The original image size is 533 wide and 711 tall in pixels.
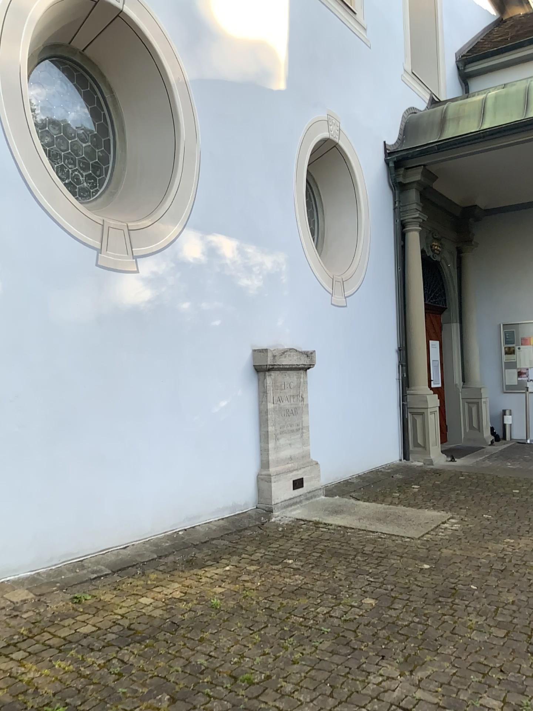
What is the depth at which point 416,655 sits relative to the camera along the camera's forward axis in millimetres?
2789

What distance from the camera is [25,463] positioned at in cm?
374

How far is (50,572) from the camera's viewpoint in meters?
3.83

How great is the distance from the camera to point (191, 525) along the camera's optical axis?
4848 mm

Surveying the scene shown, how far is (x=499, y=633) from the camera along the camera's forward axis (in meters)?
3.04

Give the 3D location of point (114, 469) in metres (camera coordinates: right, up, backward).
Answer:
(-1.11, -0.89, -4.34)

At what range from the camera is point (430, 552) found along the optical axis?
172 inches

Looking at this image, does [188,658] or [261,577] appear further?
[261,577]

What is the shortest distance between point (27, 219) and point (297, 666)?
3.08m

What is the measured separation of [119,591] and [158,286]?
2.33 meters

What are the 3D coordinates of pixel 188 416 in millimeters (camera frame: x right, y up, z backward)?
(-638, -573, -4922)

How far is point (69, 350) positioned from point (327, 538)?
2475 millimetres

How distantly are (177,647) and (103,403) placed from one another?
1.91 metres

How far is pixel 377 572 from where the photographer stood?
3.96 metres

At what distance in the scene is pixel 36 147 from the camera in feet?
13.0

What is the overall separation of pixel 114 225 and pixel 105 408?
1.39 meters

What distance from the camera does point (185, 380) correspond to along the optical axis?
493cm

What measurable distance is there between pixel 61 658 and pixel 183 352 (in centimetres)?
260

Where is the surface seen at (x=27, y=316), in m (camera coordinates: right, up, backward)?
(-1.54, 0.20, -3.82)
